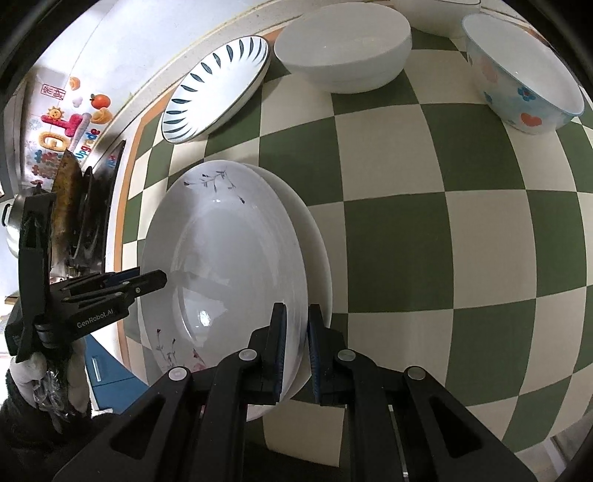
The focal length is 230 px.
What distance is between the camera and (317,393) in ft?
0.22

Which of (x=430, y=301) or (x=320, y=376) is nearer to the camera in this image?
(x=320, y=376)

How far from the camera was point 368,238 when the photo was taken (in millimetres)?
150

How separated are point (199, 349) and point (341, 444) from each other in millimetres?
155

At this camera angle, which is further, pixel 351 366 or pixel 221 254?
pixel 221 254

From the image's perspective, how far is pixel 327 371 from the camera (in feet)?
0.23

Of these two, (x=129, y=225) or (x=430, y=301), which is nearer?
(x=430, y=301)

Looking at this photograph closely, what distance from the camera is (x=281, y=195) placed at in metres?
0.13

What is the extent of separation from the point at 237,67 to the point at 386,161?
0.818 ft

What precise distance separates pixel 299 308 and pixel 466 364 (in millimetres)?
126

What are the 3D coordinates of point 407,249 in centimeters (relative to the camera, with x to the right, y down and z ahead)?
(7.4, -0.1, 13.8)

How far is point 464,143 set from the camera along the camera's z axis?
0.12 meters

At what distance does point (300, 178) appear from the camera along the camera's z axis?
17.6 cm

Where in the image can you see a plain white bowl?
(344,48)

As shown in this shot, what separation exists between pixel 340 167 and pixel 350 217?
4.0cm

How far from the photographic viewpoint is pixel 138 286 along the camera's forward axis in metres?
0.17

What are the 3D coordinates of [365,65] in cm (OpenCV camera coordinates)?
(4.5, -12.1, 10.7)

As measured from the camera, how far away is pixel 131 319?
28.1 cm
